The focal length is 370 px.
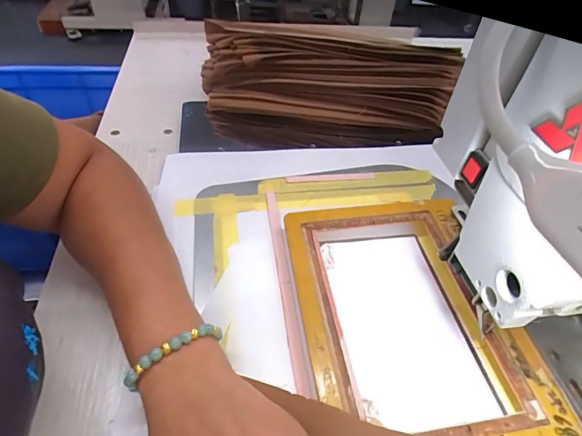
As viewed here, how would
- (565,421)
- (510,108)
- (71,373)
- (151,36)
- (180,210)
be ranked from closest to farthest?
(510,108), (565,421), (71,373), (180,210), (151,36)

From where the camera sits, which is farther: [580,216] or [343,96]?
[343,96]

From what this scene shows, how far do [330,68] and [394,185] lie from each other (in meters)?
0.191

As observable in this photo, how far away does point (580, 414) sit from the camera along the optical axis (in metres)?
0.247

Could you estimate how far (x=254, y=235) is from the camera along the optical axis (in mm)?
375

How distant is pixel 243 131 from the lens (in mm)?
563

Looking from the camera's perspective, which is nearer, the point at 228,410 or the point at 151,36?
the point at 228,410

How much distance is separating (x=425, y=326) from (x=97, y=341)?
0.956 feet

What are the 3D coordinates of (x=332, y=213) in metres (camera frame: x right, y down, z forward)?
(0.042, -0.005, 0.374)

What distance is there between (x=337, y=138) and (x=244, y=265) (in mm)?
278

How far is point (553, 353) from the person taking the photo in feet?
0.893

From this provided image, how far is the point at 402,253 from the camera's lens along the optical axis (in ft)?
1.200

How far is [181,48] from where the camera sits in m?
0.700

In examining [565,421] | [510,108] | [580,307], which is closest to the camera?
[510,108]

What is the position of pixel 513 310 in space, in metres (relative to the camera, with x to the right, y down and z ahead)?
(0.130, 0.055, 0.218)

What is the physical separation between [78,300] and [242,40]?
0.383 m

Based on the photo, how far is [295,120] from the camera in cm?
53.0

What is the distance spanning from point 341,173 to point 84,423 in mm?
343

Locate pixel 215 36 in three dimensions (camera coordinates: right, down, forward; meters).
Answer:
(-0.108, -0.261, 0.533)

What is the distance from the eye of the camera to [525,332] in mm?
285

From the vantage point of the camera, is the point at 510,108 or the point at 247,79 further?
the point at 247,79

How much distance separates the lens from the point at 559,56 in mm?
173

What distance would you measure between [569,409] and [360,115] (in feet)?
1.300
